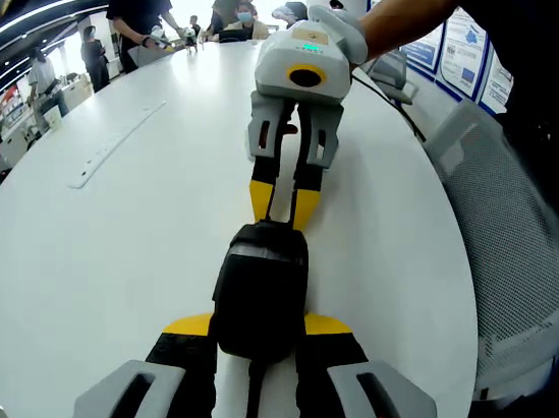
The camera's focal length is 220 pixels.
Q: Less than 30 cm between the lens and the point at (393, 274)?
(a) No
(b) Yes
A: b
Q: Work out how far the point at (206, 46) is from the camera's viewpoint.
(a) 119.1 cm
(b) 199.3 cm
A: a
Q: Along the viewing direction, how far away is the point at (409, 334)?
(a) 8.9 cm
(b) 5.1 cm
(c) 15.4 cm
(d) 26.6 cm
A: c
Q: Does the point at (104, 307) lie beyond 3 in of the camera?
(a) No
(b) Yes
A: b
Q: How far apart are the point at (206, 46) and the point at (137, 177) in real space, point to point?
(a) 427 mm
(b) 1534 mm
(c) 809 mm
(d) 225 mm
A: b
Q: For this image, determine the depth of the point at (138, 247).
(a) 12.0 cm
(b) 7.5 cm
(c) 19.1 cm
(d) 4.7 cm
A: c
